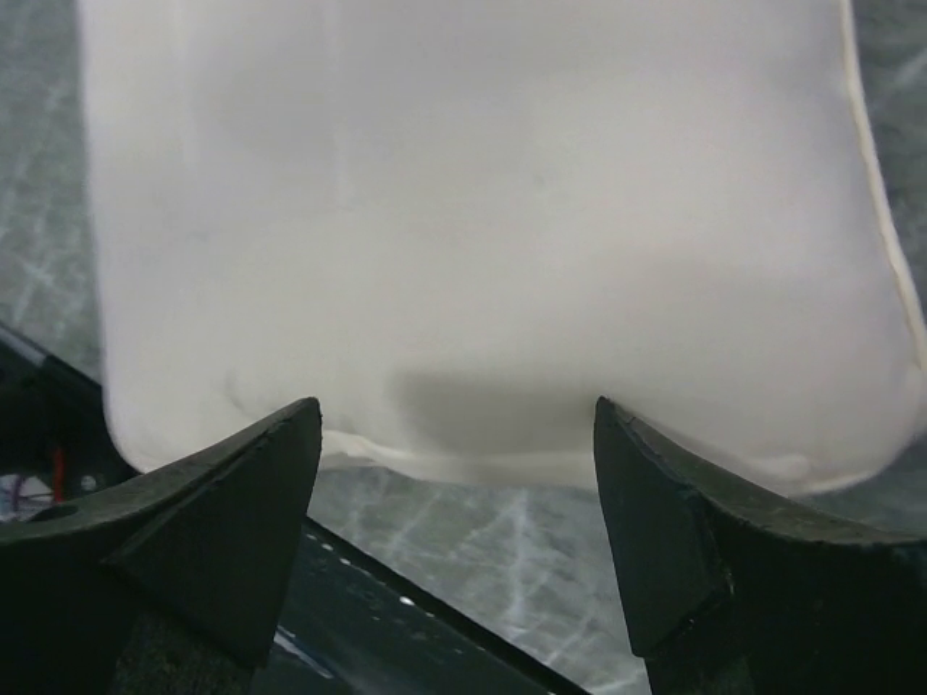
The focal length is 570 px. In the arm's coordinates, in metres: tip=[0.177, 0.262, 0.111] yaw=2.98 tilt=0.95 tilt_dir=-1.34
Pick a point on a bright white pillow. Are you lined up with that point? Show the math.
Bright white pillow: pixel (458, 220)
Spot straight below the gripper: (485, 407)
Error right in the image: about -0.006 m
Error up in the image: about 0.053 m
Image right, in the arm's axes = (cos(yaw), sin(yaw)) = (cos(2.98), sin(2.98)) = (-0.987, 0.161)
Image up, in the arm's axes = (-sin(yaw), cos(yaw)) = (-0.161, -0.987)
Move = error right * image right + error up * image up = -0.006 * (-0.987, 0.161) + 0.053 * (-0.161, -0.987) = (-0.003, -0.053) m
Target = tip + move = (0.177, 0.262) + (-0.003, -0.053) = (0.174, 0.209) m
Distance to move = sqrt((-0.003)^2 + (-0.053)^2) = 0.053 m
Lined up (within 0.02 m)? 0.053 >= 0.02, so no
